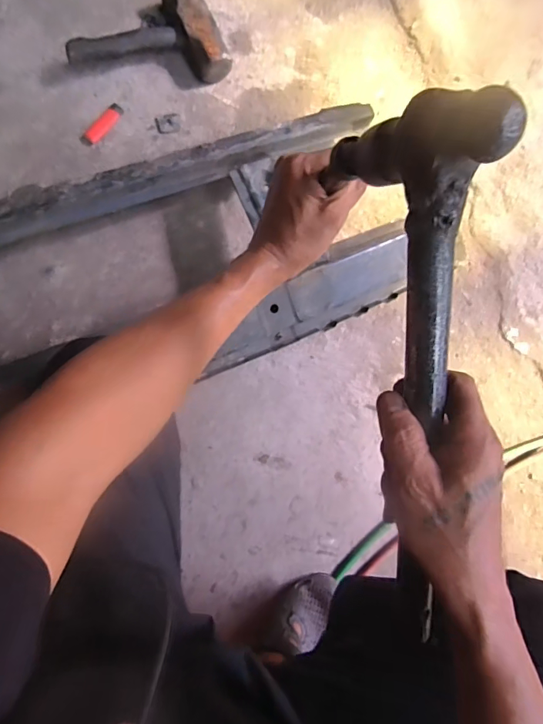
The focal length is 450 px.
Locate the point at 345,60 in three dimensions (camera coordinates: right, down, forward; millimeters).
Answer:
(139, -568, 843)

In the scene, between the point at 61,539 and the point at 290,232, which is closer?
the point at 61,539

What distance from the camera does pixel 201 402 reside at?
74.4 cm

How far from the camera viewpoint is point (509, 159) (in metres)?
0.833

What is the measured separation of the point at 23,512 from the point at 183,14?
0.822 meters

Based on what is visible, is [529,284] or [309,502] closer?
[309,502]

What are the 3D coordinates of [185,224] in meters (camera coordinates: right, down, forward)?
(-0.147, -0.235, 0.763)

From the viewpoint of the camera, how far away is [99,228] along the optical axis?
0.748 meters

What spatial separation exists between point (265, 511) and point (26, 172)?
691 millimetres

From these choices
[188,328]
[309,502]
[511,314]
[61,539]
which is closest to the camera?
[61,539]

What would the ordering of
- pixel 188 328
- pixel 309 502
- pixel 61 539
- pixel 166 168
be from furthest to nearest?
pixel 309 502 > pixel 166 168 > pixel 188 328 > pixel 61 539

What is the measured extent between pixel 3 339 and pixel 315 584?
0.628m

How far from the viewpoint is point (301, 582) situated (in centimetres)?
72.3

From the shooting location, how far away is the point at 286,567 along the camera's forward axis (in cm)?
74.3

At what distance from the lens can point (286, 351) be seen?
78.1 cm

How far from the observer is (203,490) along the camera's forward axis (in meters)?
0.756

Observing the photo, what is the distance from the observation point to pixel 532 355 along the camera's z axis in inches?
32.90

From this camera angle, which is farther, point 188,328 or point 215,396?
point 215,396

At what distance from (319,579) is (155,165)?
27.67 inches

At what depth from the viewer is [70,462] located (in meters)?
0.278

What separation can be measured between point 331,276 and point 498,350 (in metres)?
0.381

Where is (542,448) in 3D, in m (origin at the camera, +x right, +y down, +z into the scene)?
(0.495, 0.157, 0.817)

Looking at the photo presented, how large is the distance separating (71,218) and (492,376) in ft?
2.517
